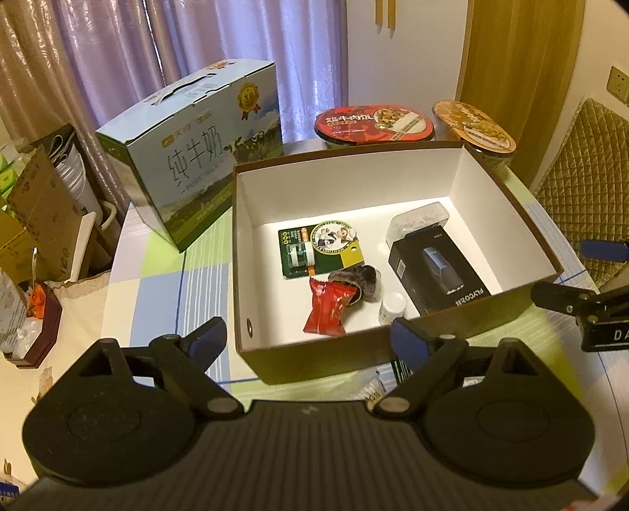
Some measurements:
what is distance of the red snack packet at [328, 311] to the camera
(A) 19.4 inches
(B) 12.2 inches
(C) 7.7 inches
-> B
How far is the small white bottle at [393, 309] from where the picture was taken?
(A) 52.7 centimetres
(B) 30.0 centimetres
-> B
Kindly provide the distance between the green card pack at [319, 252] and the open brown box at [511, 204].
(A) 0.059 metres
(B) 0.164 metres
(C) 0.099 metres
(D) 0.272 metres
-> D
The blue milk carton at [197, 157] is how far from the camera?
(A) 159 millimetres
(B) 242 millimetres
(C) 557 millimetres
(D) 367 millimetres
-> D
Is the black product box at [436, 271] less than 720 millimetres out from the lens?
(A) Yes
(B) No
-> A
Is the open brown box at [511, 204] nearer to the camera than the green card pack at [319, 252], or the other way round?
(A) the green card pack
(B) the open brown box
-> B
